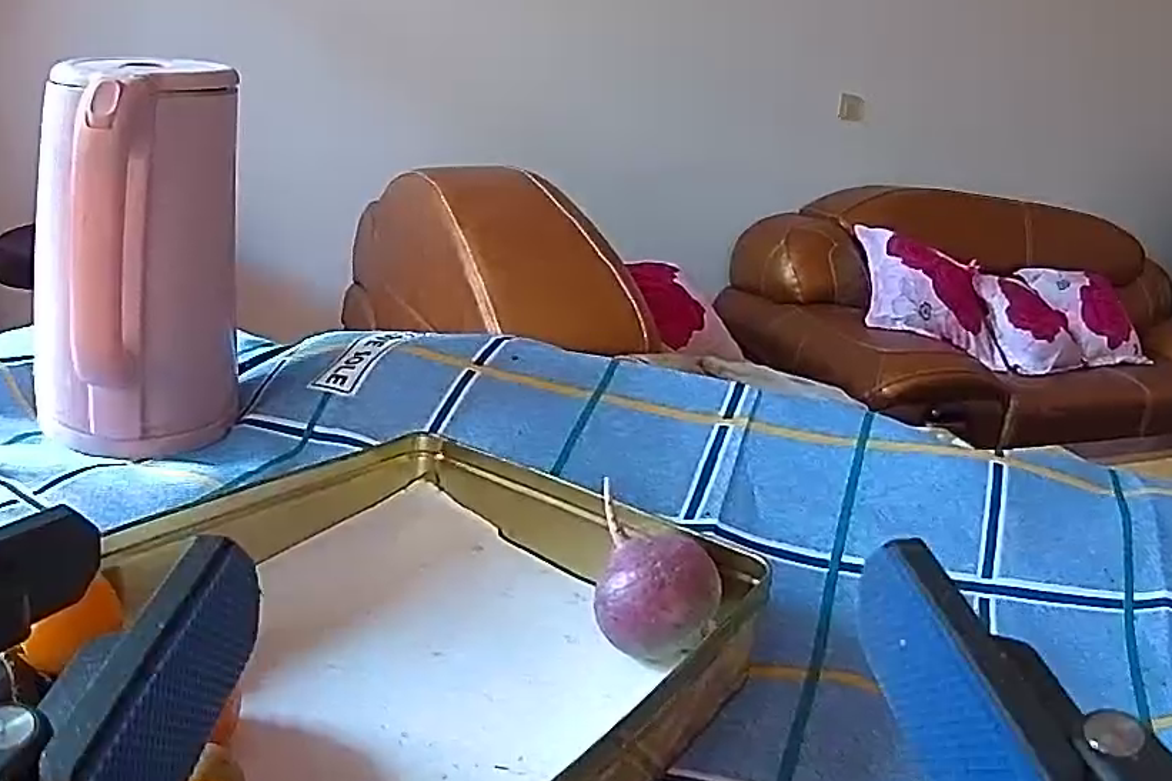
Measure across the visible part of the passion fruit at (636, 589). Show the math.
True span ≈ 4.9 cm
Edge pixels: (607, 639), (671, 531)
Span in pixels = √((671 − 607)² + (639 − 531)²) = 126 px
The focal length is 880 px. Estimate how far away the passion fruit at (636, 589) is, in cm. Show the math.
Depth = focal length × true span ÷ span in pixels = 880 × 4.9 ÷ 126 = 34.2 cm
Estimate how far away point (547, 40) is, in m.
2.53
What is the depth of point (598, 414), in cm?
49.0
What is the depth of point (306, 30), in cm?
234.0
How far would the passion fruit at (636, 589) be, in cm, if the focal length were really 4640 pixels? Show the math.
Depth = focal length × true span ÷ span in pixels = 4640 × 4.9 ÷ 126 = 180.4 cm
